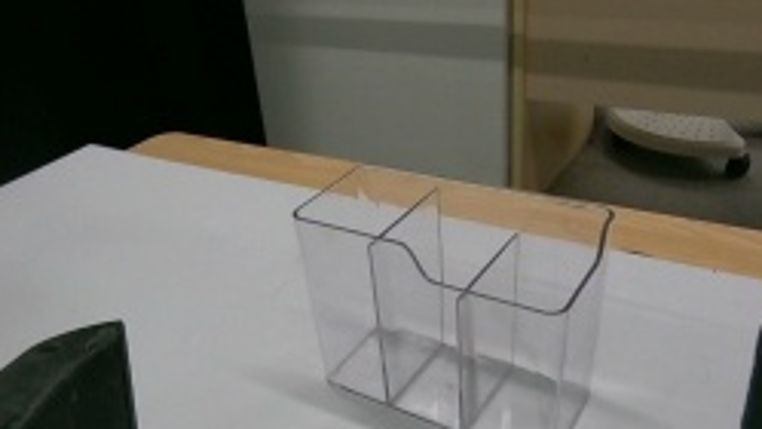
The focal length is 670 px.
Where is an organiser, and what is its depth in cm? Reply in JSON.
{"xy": [454, 298], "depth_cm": 26.8}
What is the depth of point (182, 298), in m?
0.437
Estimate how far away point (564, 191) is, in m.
1.794
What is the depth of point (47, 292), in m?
0.463
